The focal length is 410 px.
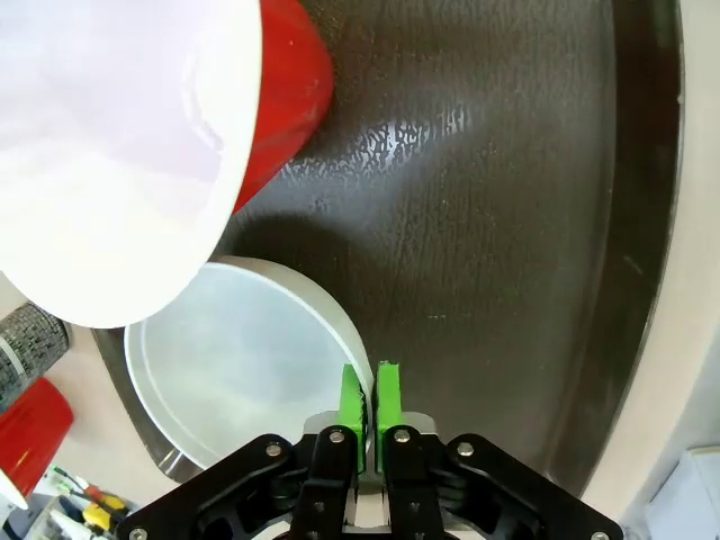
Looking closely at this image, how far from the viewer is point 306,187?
16.8cm

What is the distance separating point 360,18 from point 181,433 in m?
0.20

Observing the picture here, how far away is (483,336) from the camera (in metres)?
0.18

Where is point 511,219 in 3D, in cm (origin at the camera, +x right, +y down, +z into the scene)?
(6.0, -2.4, 15.9)

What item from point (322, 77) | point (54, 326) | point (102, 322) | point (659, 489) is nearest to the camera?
point (102, 322)

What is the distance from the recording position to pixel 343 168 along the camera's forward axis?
0.16 metres

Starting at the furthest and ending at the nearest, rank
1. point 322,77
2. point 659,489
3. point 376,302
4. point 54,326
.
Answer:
point 659,489, point 54,326, point 376,302, point 322,77

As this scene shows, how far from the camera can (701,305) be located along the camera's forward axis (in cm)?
15.9

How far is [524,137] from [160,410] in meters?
0.20

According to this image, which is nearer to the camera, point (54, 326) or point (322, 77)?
point (322, 77)

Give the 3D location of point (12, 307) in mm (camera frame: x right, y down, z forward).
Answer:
(-306, 25, 258)

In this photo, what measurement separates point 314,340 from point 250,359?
0.04 meters

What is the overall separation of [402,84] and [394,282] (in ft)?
0.28

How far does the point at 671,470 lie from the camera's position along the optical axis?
1.34 metres

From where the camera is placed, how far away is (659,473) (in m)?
1.36

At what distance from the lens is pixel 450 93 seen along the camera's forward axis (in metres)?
0.14

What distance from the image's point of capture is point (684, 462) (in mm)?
1273

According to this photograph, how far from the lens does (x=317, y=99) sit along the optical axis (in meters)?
0.12

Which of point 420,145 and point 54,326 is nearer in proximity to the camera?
point 420,145

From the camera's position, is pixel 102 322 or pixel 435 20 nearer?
pixel 102 322

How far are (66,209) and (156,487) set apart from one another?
0.35 meters

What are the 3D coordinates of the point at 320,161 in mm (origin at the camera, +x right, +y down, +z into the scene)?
(-19, -48, 163)

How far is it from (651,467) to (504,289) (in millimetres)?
189
